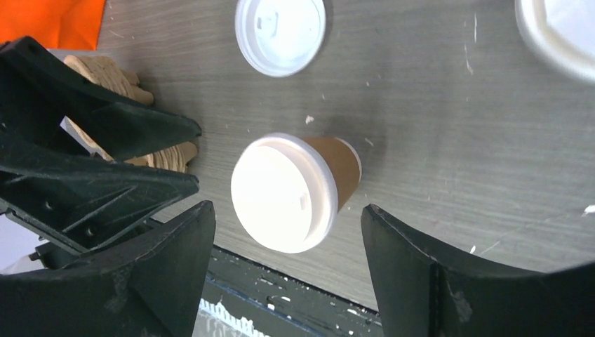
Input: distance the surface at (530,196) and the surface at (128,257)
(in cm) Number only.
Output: 25.7
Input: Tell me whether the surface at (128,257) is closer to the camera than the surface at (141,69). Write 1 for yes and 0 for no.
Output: 1
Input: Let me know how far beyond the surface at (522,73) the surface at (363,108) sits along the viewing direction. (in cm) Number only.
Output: 6.7
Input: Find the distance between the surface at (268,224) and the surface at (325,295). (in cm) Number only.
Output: 16.8
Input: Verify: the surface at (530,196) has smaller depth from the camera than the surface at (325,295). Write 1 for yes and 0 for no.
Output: 1
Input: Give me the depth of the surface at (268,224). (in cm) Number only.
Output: 22.8
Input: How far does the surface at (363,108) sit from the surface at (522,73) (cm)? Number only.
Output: 11.5
